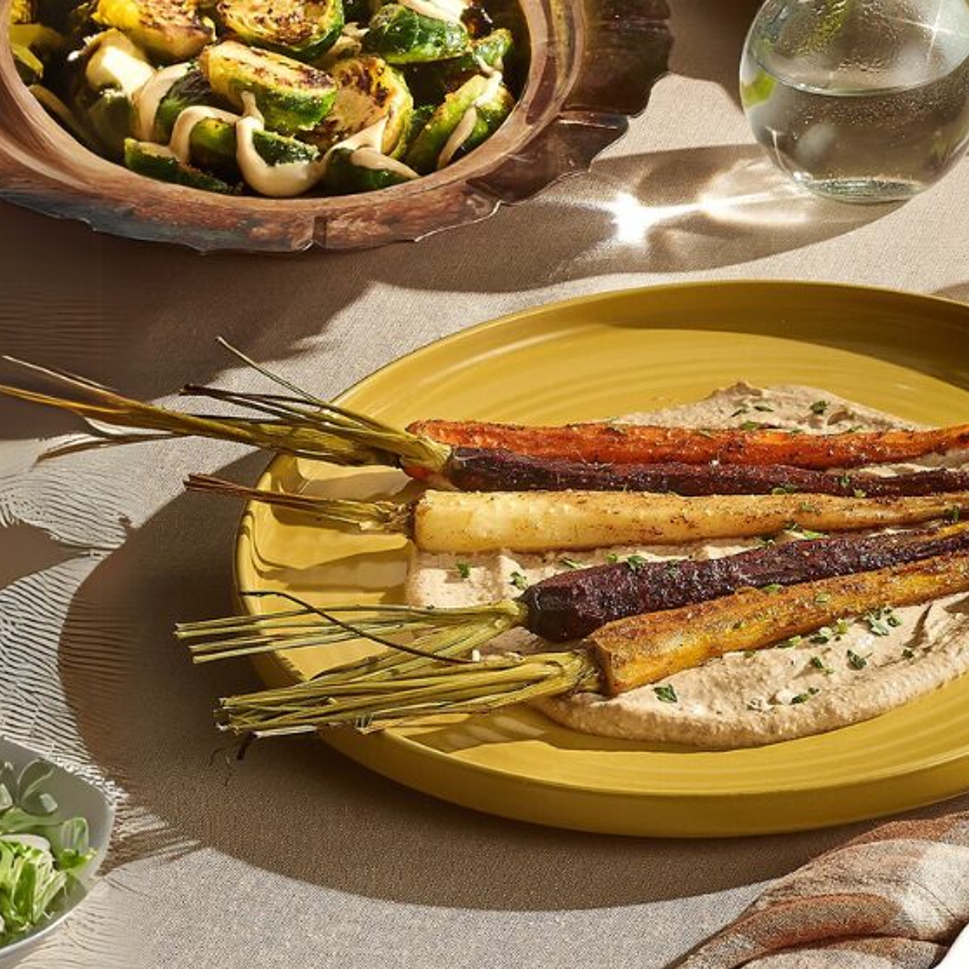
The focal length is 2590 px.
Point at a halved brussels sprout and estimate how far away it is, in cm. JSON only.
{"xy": [270, 84], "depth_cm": 87.1}
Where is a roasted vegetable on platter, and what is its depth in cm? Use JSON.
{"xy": [653, 513], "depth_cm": 73.8}
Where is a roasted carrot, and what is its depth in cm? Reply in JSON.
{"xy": [646, 636], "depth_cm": 68.0}
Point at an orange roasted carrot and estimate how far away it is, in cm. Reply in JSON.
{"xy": [723, 440], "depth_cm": 77.3}
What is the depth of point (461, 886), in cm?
65.8
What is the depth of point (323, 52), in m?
0.916
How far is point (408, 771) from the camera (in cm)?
67.0
